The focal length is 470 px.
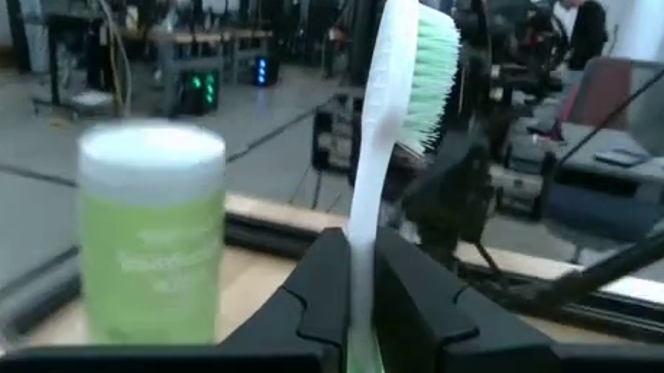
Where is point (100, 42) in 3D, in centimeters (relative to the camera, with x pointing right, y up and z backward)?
(-223.3, 138.6, -433.1)

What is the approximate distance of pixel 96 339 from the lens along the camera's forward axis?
0.35m

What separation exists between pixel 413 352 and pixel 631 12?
199.80 inches

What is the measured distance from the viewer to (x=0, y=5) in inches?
199.68

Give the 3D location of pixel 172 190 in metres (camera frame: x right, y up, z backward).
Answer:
(-0.108, -0.002, -0.313)

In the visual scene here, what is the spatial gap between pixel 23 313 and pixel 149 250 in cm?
22.3

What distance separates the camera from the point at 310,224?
0.70m

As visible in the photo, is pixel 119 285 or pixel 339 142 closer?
pixel 119 285

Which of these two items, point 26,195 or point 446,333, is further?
point 26,195

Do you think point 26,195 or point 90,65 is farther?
point 90,65

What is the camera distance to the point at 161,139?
1.154 ft

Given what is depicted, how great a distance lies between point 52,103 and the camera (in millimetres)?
4339

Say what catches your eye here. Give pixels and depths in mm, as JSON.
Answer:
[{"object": "green-white toothbrush", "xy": [399, 57], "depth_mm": 105}, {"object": "white lid", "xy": [152, 162], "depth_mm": 307}]

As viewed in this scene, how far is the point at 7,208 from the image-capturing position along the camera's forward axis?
243.0 cm

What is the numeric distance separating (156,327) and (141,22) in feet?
15.73

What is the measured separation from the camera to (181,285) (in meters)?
0.34

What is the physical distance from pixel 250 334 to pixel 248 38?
5.58m

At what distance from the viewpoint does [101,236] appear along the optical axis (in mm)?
317
